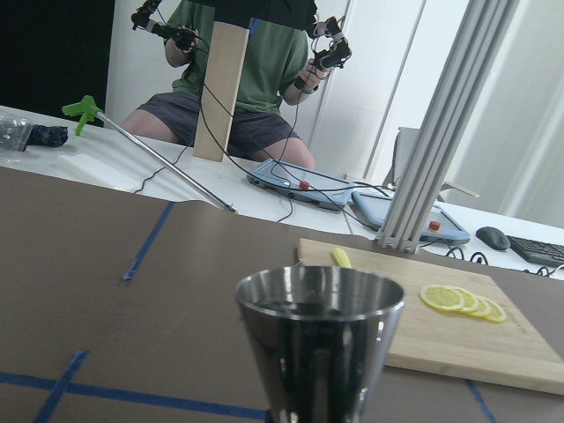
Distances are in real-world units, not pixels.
Straight-line distance, pixel (144, 379) to pixel (179, 139): 1208 millimetres.
The camera depth at pixel (144, 379) is 355 millimetres.
A string stretched from pixel (183, 197) to pixel (23, 159) would measure 380 millimetres.
Of pixel (23, 159) and pixel (415, 336), the one in front from the camera's view is pixel (415, 336).
